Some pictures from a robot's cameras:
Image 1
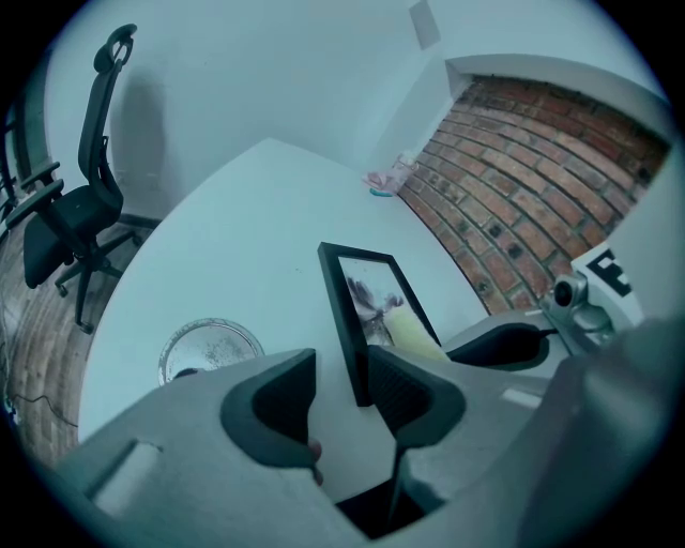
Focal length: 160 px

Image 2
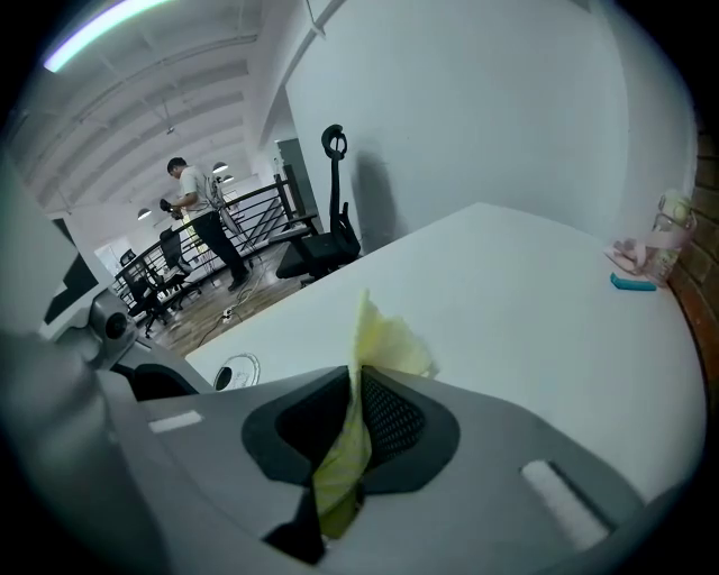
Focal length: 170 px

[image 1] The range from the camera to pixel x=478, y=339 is 97 mm.
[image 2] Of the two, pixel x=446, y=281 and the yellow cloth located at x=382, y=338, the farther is pixel x=446, y=281.
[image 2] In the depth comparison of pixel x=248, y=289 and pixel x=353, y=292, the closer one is pixel x=353, y=292.
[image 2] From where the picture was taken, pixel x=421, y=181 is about 732 mm away.
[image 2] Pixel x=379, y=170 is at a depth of 929 mm.
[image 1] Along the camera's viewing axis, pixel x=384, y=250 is 250 mm out.
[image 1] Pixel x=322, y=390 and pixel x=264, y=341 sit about 49 mm from each other.
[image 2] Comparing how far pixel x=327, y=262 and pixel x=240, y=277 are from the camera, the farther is pixel x=240, y=277.
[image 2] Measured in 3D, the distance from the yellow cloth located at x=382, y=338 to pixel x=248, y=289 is 2132 mm.
